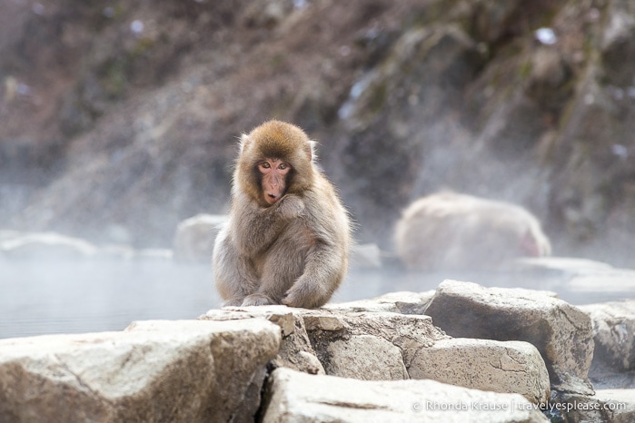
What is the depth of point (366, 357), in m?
3.014
